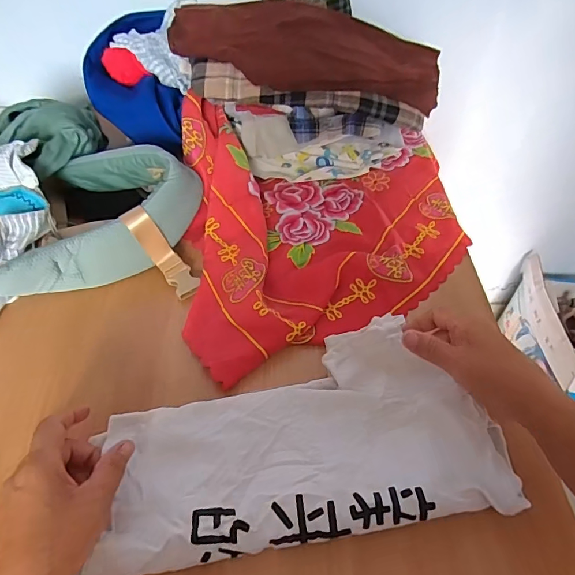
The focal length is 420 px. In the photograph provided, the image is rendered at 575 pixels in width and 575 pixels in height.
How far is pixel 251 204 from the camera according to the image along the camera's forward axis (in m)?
0.554

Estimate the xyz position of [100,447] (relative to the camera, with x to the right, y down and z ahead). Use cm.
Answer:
(-16.3, 13.9, 36.7)

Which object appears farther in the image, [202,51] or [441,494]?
[202,51]

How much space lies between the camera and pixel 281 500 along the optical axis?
326 millimetres

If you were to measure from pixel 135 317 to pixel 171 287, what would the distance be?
0.173 feet

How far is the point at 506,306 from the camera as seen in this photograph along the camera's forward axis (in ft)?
4.155

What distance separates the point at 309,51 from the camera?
21.88 inches

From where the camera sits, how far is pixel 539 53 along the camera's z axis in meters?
0.920

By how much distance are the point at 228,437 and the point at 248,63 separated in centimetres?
46.2

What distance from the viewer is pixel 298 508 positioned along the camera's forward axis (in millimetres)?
322

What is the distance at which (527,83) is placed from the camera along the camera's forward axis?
97.1cm

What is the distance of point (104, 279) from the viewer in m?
0.498

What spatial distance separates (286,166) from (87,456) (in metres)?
0.474

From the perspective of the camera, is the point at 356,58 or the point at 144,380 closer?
the point at 144,380

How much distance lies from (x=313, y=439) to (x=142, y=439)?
0.149 meters

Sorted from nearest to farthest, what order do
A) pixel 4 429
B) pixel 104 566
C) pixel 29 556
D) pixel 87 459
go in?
pixel 29 556
pixel 104 566
pixel 87 459
pixel 4 429

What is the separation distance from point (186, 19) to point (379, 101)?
29.6cm

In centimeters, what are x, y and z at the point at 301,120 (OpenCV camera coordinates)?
(1.9, -23.1, 58.1)

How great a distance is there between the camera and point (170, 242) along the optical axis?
1.685ft

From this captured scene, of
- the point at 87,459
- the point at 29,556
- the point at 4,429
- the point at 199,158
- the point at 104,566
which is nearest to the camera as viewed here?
the point at 29,556

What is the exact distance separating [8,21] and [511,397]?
1.014m

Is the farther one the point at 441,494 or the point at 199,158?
the point at 199,158

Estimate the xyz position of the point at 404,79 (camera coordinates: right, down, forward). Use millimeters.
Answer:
(163, -291, 587)
